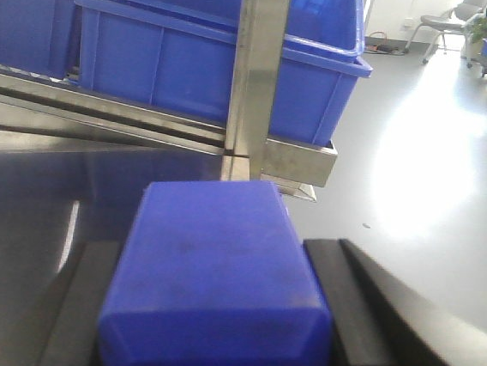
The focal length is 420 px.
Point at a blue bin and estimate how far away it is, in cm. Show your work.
Location: (215, 291)
Opposite edges: (113, 277), (315, 277)
Apparent size = 315 − 113 = 202 px
Physical size ≈ 4.0 cm
Depth = focal length × physical size ÷ apparent size = 420 × 4.0 ÷ 202 = 8.3 cm
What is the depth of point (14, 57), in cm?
74.8
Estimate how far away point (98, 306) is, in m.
0.085
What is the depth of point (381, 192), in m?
2.050
